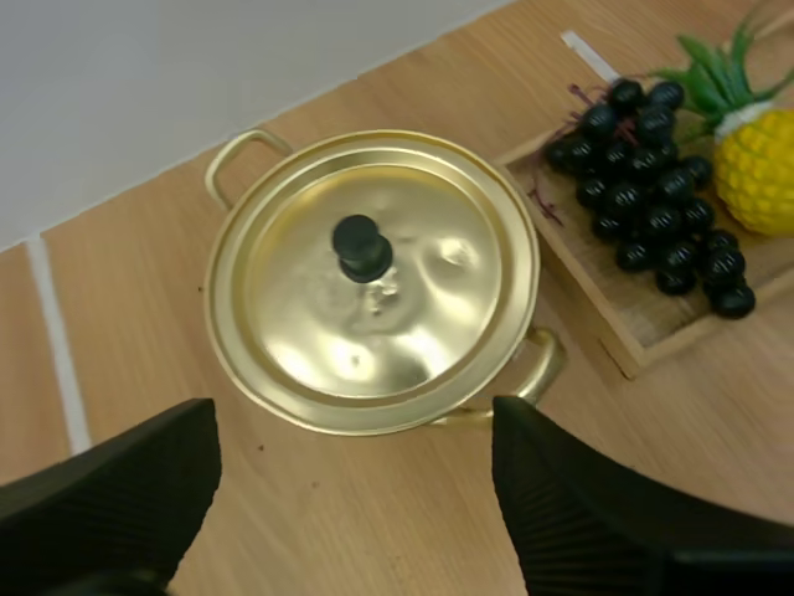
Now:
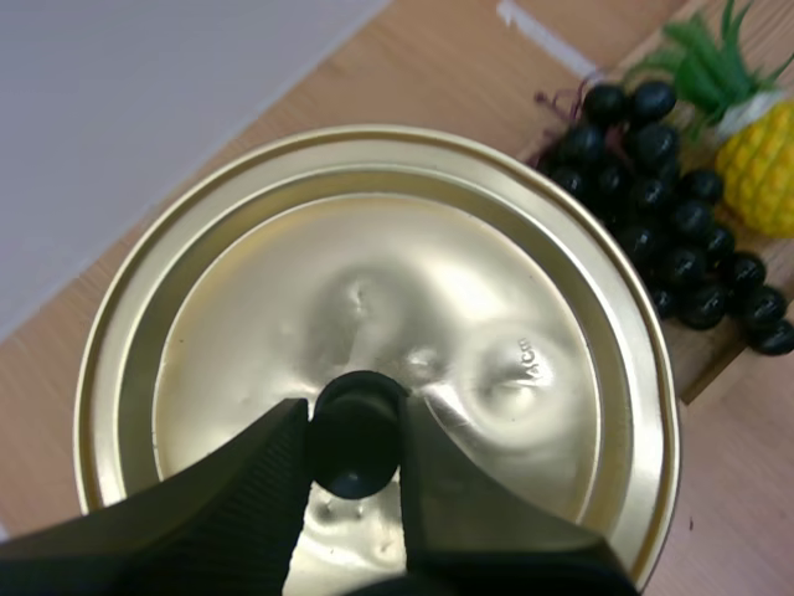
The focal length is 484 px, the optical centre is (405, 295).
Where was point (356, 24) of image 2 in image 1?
[446, 29]
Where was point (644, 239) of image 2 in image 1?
[631, 196]
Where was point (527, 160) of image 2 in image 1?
[553, 134]
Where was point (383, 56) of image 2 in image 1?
[461, 54]
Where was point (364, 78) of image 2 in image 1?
[441, 67]
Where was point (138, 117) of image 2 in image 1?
[262, 66]
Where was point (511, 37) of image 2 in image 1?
[568, 57]
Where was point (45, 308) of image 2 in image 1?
[150, 183]
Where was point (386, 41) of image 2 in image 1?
[466, 44]
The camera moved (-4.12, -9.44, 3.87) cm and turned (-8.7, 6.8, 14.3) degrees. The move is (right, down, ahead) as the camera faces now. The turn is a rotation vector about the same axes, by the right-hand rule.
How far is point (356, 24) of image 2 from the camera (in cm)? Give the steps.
Same point in image 1: (446, 29)
Lens distortion: small
With the camera's turn undone = (446, 29) rotated by (8.7, -6.8, -14.3) degrees = (306, -72)
Parallax in y = -72 - 24 = -96 px
Pixels from centre = -72 - 295 = -367 px
Depth = (focal length × move down - pixels from centre × move ahead) / parallax = (484 × (-9.44) - (-367) × 3.87) / (-96) = (-4568.96 - (-1420.29)) / (-96) = -3148.67 / (-96) = 32.8 cm
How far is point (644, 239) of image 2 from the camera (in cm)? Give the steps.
Same point in image 1: (631, 196)
Lens distortion: small
With the camera's turn undone = (631, 196) rotated by (8.7, -6.8, -14.3) degrees = (534, 76)
Parallax in y = 76 - 239 = -163 px
Pixels from centre = 76 - 295 = -219 px
Depth = (focal length × move down - pixels from centre × move ahead) / parallax = (484 × (-9.44) - (-219) × 3.87) / (-163) = (-4568.96 - (-847.53)) / (-163) = -3721.43 / (-163) = 22.8 cm
